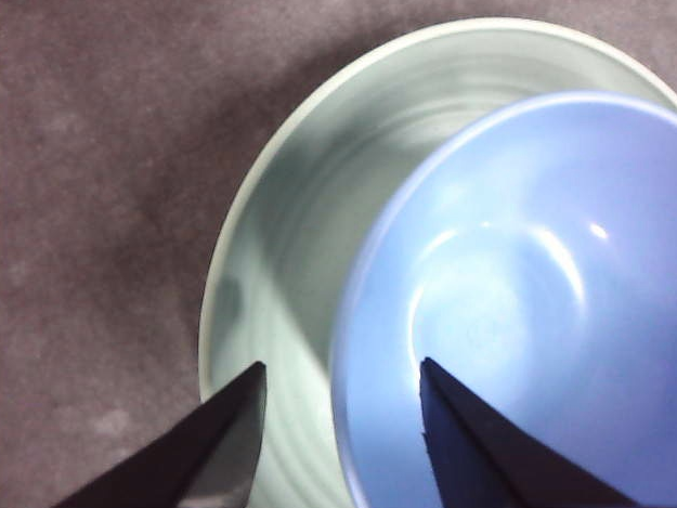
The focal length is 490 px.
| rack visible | N |
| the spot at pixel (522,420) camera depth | 0.17 m |
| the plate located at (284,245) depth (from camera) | 0.15 m |
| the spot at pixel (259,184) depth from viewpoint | 0.13 m |
